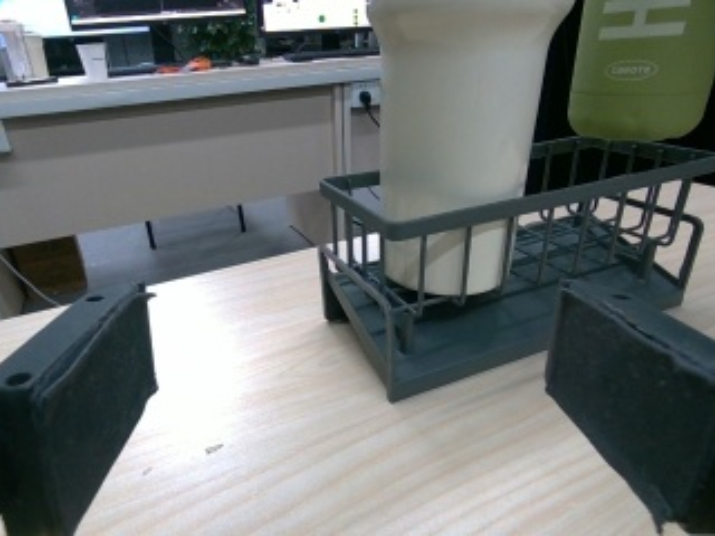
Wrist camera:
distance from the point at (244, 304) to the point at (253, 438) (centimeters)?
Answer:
roughly 14.2cm
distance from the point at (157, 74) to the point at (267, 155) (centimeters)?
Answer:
roughly 39.6cm
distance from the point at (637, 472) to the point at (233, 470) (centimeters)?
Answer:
roughly 19.1cm
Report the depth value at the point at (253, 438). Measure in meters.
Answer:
roughly 0.244m
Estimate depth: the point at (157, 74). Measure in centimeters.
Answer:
roughly 136.4cm
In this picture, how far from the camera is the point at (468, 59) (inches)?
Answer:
roughly 8.7in
